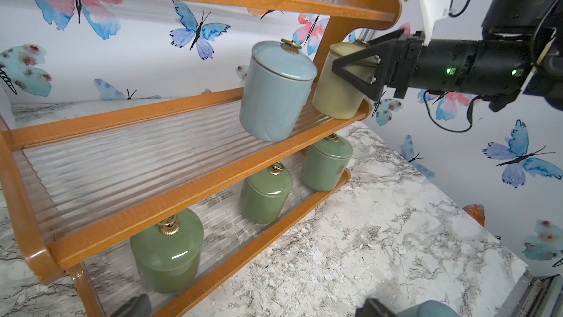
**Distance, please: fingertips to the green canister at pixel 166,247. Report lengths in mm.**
153

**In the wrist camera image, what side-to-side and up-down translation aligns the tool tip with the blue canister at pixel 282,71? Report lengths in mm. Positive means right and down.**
[+32, -78]

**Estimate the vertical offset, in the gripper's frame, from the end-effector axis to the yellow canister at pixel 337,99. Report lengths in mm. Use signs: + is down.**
-38

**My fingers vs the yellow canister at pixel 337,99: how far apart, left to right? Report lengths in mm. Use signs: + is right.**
+134

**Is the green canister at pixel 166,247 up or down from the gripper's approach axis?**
down

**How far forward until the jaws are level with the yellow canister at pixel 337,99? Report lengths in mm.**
298

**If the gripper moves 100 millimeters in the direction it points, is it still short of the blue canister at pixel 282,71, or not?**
yes

